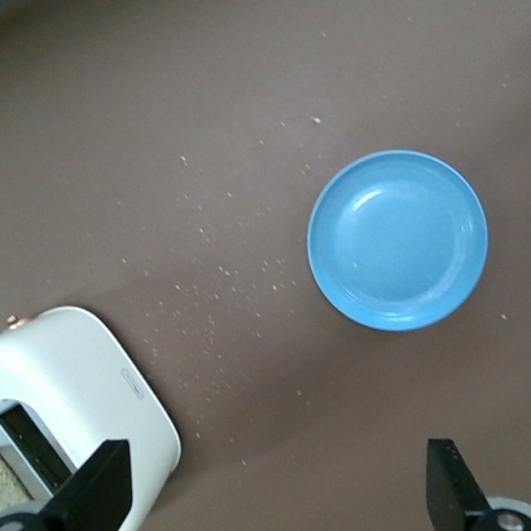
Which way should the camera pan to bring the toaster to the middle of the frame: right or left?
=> left
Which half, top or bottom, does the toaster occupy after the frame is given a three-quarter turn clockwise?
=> bottom
